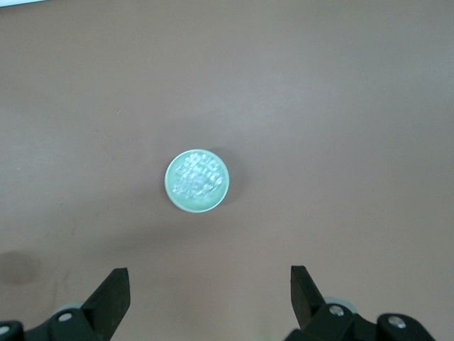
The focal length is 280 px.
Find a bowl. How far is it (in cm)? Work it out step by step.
Location: (174, 190)
Opposite edges: (164, 181), (229, 181)
Apparent size = 229 − 164 = 65 px
True size ≈ 13.7 cm
Depth = focal length × true size / apparent size = 280 × 13.7 / 65 = 59.0 cm
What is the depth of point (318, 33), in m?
0.608
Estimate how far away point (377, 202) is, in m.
0.653
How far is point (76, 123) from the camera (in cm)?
61.1
